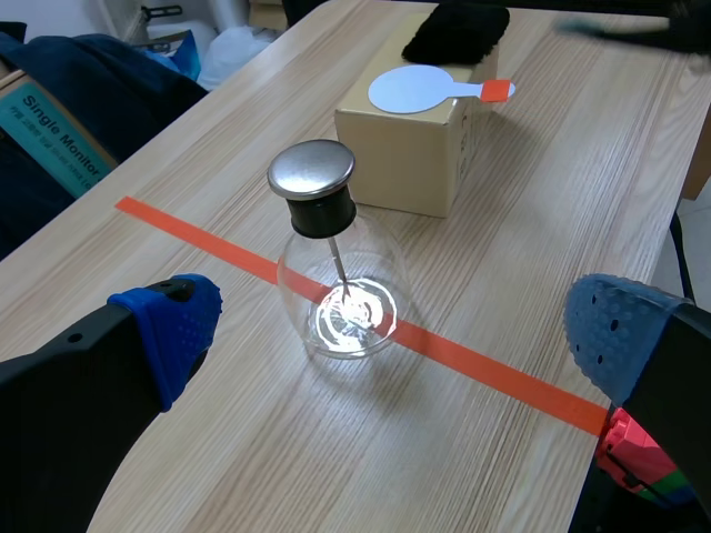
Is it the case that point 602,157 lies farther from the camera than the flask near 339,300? yes
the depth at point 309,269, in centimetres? 28.0 centimetres
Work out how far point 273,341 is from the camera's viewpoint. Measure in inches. 14.1 inches
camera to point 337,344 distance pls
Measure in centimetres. 31.2 centimetres
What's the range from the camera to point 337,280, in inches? 11.1 inches
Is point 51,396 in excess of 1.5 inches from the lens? yes
